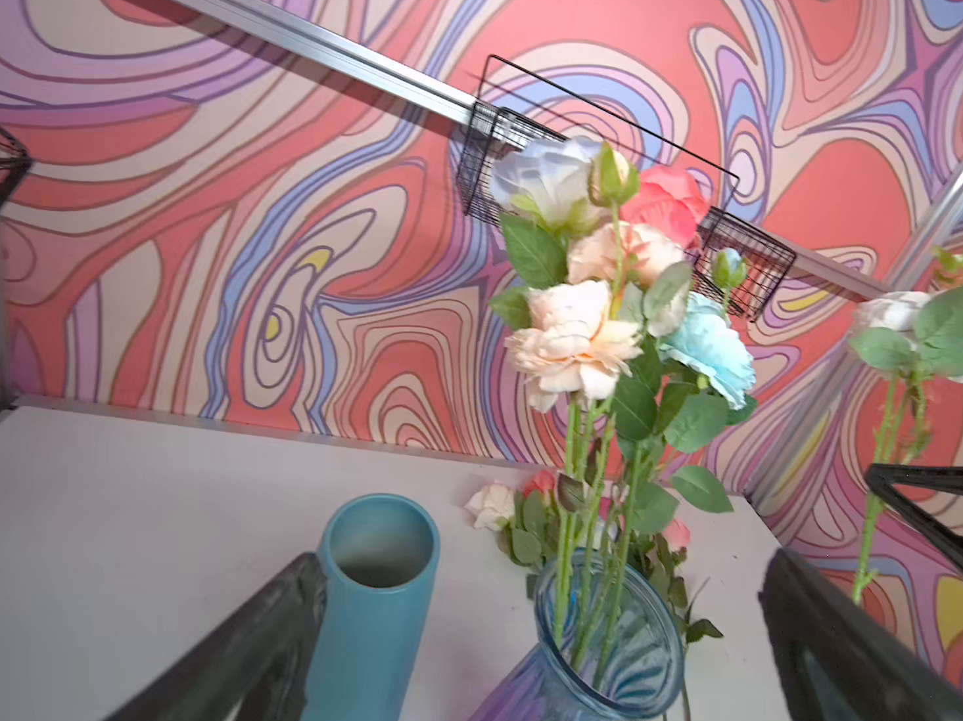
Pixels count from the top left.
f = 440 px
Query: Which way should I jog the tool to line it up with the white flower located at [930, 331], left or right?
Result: Right
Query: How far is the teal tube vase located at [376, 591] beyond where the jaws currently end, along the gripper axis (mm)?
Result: 96 millimeters
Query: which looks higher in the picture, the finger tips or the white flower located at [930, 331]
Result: The white flower located at [930, 331]
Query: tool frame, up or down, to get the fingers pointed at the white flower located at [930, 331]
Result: Down
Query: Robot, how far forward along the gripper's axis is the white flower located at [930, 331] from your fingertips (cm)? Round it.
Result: 25 centimeters
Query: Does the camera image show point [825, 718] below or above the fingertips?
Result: Below
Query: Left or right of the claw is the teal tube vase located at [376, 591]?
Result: Left
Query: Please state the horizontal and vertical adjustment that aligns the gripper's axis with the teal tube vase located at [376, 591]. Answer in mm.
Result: Left 88 millimeters, then down 143 millimeters
